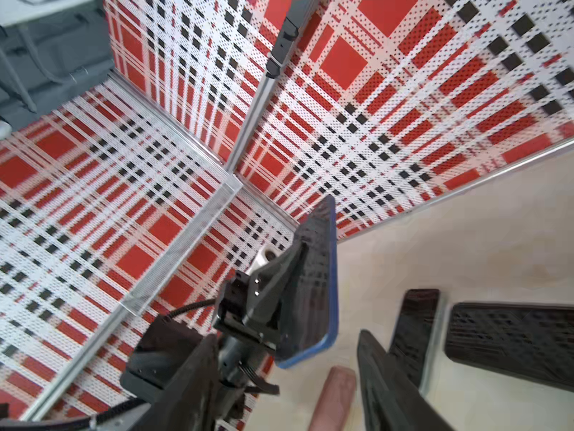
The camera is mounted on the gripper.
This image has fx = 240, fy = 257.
Let me know the depth of the phone at (311, 284). A rough figure will do.
0.19 m.
Find the depth of the spot at pixel (163, 84). A rough figure will do.
0.75 m.
Is the distance from the camera to the spot at pixel (376, 344) smaller than the distance from the camera to the spot at pixel (523, 408)? (Y/N)
Y.
